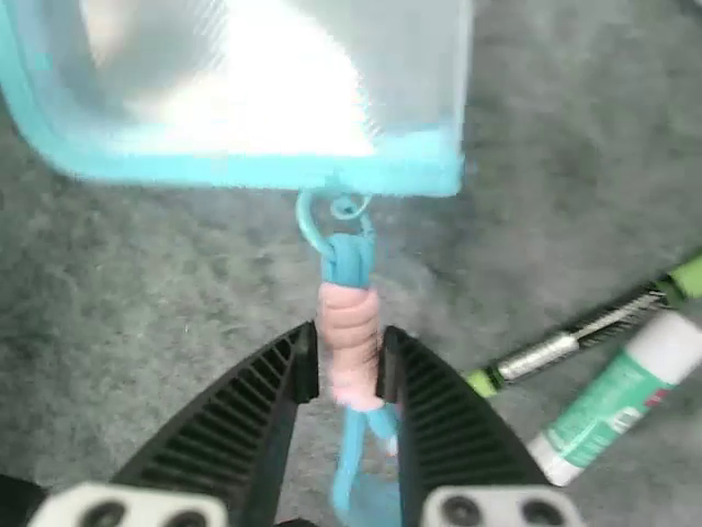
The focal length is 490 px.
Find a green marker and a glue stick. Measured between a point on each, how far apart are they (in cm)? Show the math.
Green marker: at (678, 286), depth ≈ 17.4 cm
Glue stick: at (661, 356), depth ≈ 17.6 cm
Offset in the image plane ≈ 2.5 cm
Depth offset = 17.6 - 17.4 = 0.2 cm
Total distance = √(offset in the image plane² + depth offset²) = √(2.5² + 0.2²) = 2.5 cm
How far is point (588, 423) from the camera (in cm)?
18.9
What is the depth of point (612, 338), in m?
0.191
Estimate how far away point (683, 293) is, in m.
0.175
